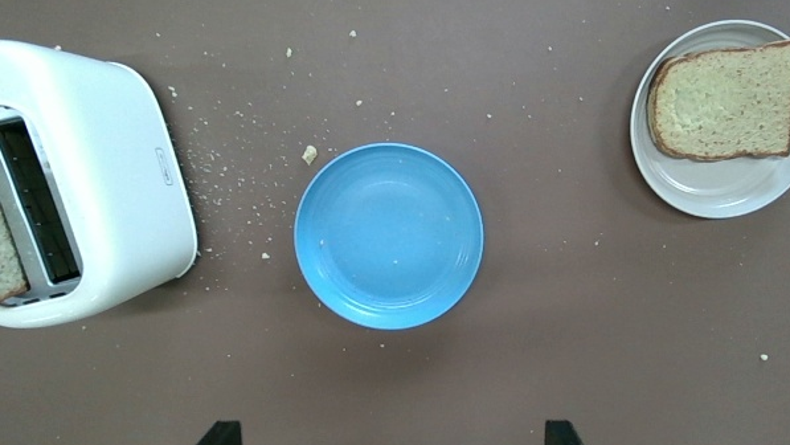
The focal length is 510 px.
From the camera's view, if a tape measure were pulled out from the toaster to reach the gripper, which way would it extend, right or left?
right
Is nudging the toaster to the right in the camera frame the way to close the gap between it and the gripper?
yes
